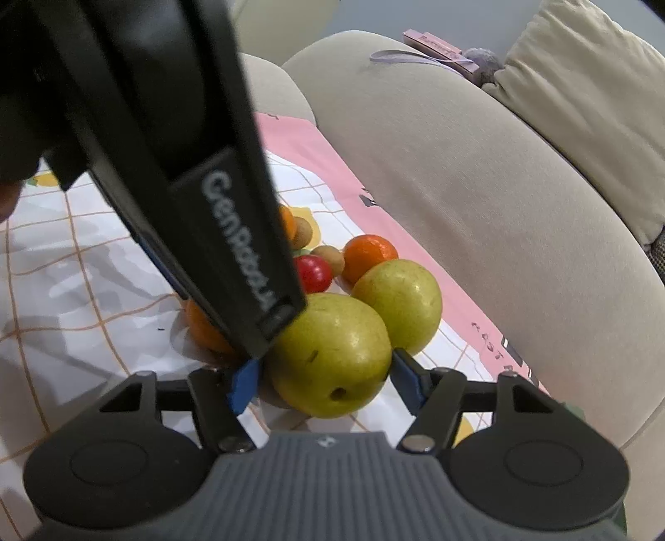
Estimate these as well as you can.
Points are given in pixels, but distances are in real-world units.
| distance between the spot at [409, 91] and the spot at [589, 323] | 17.7 in |
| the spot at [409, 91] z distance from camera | 17.1 in |
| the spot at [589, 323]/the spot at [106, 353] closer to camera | the spot at [106, 353] |
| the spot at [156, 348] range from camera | 5.3 in |
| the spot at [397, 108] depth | 17.3 in |
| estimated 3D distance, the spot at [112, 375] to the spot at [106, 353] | 0.5 in |
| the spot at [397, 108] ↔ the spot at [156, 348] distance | 18.9 in |
